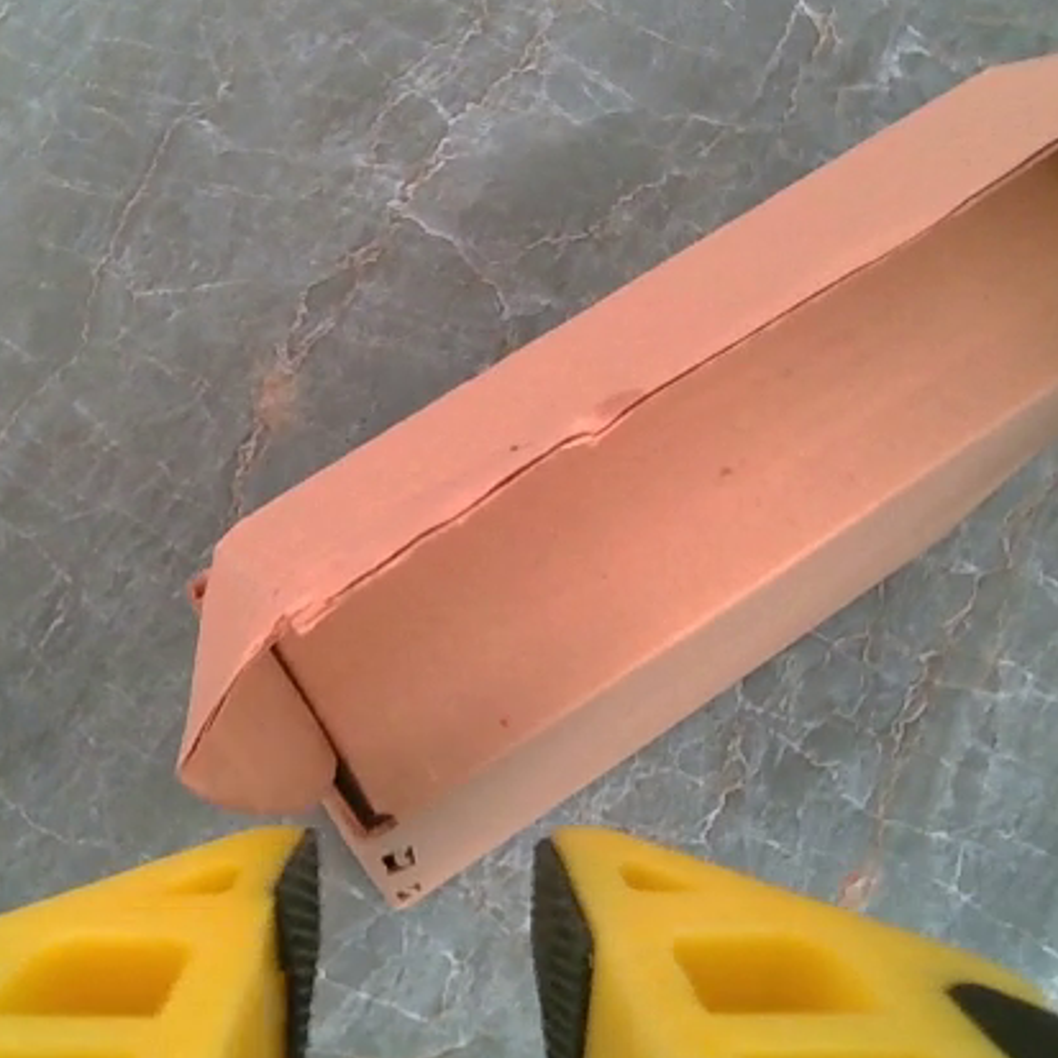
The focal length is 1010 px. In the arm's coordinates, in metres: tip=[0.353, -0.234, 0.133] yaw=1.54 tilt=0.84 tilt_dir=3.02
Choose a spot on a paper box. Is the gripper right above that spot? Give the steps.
Paper box: pixel (685, 498)
Where the gripper would land: (383, 890)
Offset right in the picture ~ 0.034 m
Offset up in the picture ~ 0.044 m
Picture right, in the arm's axes = (cos(yaw), sin(yaw)) = (cos(1.54), sin(1.54)) = (0.031, 1.000)
Picture up, in the arm's axes = (-sin(yaw), cos(yaw)) = (-1.000, 0.031)
Move = offset right * picture right + offset up * picture up = 0.034 * (0.031, 1.000) + 0.044 * (-1.000, 0.031) = (-0.043, 0.035) m
Target = tip + move = (0.353, -0.234) + (-0.043, 0.035) = (0.310, -0.199) m
Length of the move = sqrt((-0.043)**2 + 0.035**2) = 0.055 m
Lined up (within 0.02 m)? 0.055 >= 0.02, so no
